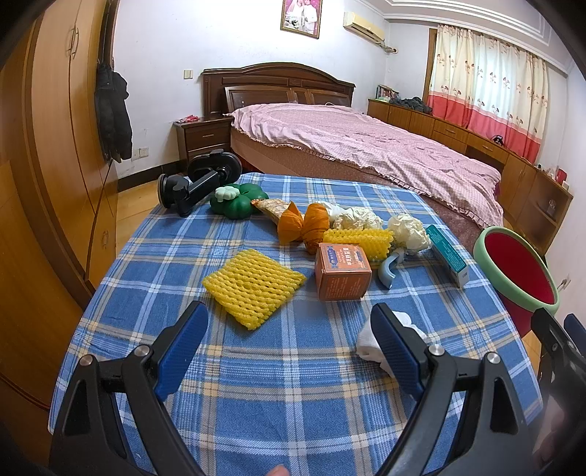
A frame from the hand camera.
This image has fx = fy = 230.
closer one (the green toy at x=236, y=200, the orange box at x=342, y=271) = the orange box
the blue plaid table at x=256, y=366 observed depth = 169 mm
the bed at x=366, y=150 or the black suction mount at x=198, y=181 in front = the black suction mount
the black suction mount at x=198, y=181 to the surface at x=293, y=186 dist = 190 mm
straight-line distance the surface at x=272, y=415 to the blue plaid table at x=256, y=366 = 46 mm
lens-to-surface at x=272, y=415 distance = 135 mm
